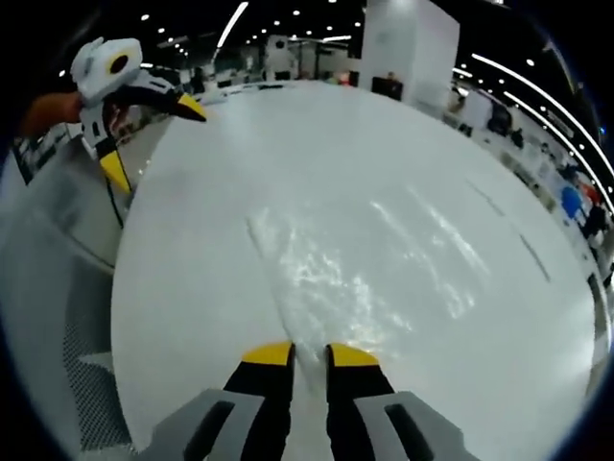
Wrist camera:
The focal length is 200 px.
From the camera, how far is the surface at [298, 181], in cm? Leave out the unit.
30.2

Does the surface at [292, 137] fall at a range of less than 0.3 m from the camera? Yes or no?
No.

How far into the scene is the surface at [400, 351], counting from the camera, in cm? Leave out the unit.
13.0

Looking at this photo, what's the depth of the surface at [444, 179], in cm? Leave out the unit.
36.7

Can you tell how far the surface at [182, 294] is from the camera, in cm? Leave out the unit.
15.7

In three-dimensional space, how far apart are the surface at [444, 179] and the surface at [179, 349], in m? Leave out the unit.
0.529

